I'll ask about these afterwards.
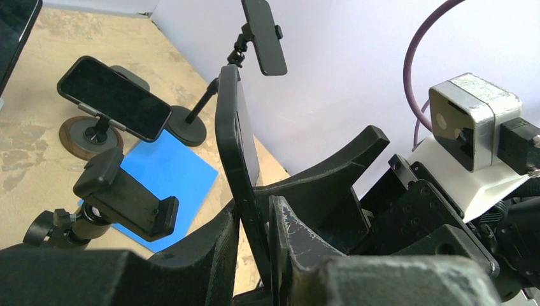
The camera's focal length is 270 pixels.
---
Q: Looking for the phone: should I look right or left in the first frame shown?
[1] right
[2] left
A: [2]
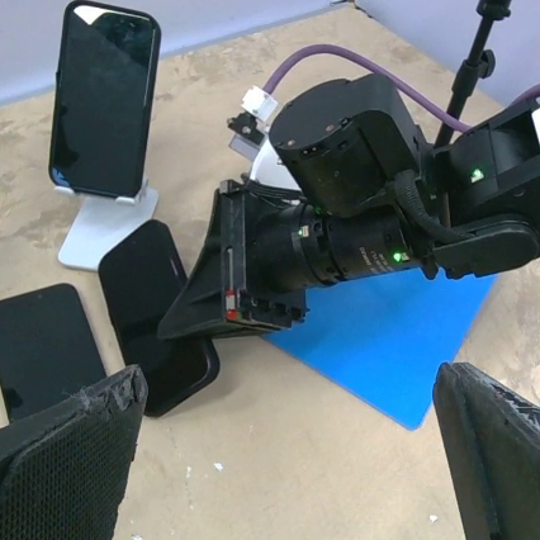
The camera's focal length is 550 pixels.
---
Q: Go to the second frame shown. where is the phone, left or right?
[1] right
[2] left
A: [2]
